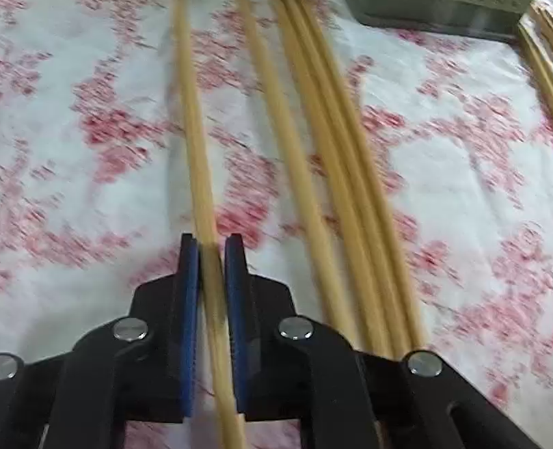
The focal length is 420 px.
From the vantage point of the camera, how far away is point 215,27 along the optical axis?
178 mm

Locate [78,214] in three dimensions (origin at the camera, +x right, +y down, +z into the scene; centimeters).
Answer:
(-6.3, -0.2, 12.5)

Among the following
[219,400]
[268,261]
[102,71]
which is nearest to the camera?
[219,400]

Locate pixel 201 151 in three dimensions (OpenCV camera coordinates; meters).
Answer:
(-0.026, -0.026, 0.144)

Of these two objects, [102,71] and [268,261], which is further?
[102,71]

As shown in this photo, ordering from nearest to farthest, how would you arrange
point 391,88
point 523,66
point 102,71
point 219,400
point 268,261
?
point 219,400 < point 268,261 < point 102,71 < point 391,88 < point 523,66

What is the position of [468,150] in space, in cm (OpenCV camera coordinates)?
(8.7, -2.9, 17.2)

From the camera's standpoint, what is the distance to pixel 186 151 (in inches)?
5.68

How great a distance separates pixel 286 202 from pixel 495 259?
8.6 cm

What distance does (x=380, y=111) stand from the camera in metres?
0.172

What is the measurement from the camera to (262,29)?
0.184 meters

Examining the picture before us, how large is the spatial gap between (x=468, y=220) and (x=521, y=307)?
0.042 m

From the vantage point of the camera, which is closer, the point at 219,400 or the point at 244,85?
the point at 219,400

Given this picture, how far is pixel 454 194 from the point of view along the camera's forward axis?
0.159 meters

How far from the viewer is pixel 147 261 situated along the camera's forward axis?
12.4 centimetres

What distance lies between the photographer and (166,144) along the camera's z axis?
14.4cm

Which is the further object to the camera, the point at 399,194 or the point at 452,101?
the point at 452,101

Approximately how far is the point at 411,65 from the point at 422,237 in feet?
0.305

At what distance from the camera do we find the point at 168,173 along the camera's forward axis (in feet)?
0.455

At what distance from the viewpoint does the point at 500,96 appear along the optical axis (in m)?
0.196

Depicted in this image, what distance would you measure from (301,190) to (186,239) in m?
0.045

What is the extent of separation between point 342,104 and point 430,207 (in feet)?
0.180
